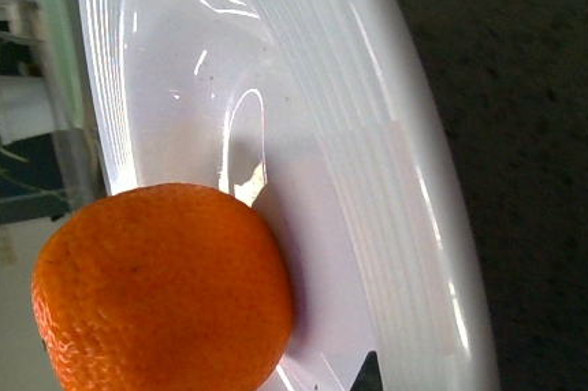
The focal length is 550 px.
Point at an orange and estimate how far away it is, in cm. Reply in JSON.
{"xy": [163, 300], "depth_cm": 13.5}
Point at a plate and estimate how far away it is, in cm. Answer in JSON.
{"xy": [255, 67], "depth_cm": 14.6}
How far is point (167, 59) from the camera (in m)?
0.174
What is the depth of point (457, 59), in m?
0.119
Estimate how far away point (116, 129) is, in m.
0.216
